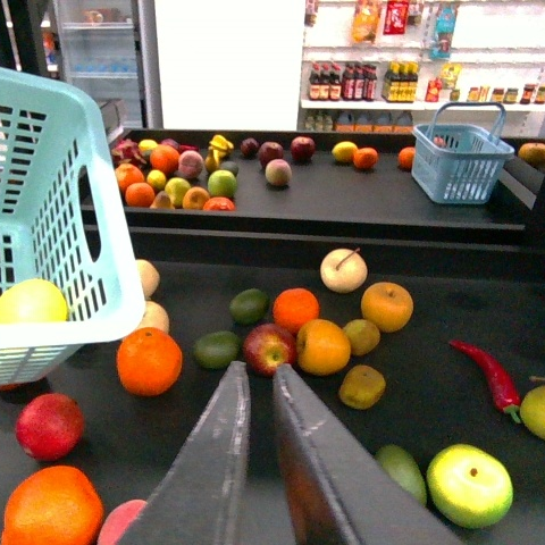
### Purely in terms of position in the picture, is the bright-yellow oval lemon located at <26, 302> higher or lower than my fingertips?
The bright-yellow oval lemon located at <26, 302> is higher in the picture.

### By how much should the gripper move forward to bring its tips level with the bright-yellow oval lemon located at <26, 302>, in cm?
About 27.6 cm along the axis.

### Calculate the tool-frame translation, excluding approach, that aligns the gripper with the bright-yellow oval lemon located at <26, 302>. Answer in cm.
You'd move 18.9 cm to the left and 16.1 cm down.

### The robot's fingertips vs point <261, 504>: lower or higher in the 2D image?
The robot's fingertips are higher in the 2D image.

